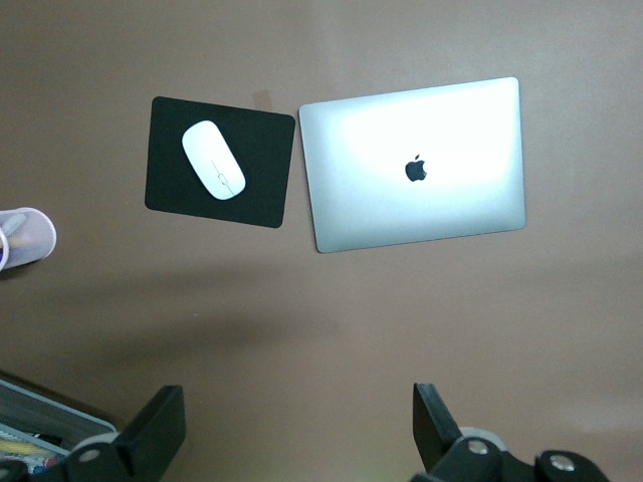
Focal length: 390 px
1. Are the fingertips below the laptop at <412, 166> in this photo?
yes
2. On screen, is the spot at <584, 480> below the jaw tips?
yes
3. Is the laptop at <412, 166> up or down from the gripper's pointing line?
up
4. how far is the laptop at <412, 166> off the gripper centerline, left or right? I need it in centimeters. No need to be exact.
13 centimeters right
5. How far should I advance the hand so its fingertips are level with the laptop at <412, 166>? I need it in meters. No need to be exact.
0.40 meters
